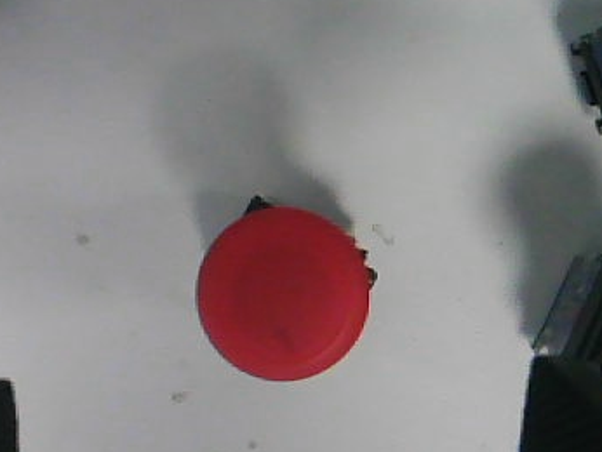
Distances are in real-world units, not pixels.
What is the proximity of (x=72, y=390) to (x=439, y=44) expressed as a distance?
15.5cm

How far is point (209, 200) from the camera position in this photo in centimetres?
26.1

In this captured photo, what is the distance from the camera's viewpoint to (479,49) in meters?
0.26

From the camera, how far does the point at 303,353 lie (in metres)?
0.19

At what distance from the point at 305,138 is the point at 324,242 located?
7.3 centimetres

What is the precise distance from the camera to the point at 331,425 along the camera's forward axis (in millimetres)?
267

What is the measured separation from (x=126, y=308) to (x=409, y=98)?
4.26 inches

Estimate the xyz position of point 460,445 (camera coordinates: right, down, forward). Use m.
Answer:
(0.049, 0.067, 0.264)

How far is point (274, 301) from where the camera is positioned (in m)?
0.19

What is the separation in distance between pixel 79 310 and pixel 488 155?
13.4cm

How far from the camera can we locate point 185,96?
26.2 cm

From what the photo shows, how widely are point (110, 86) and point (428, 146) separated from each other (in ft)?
0.33

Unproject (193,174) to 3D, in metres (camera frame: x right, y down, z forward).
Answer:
(-0.033, -0.016, 0.260)

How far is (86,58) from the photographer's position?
26.5cm

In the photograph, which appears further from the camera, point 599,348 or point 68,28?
point 68,28

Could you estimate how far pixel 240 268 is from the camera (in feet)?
0.64

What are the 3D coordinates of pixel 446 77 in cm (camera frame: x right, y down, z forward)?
(4.4, -4.5, 25.6)

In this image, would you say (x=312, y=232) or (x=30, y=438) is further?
(x=30, y=438)

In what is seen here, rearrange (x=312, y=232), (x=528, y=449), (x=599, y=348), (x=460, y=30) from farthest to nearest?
(x=460, y=30), (x=599, y=348), (x=312, y=232), (x=528, y=449)

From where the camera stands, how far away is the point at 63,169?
0.27m

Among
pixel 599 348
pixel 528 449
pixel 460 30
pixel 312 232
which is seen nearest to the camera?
pixel 528 449

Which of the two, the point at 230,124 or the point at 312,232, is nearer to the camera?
the point at 312,232

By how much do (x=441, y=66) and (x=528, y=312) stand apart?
0.259ft
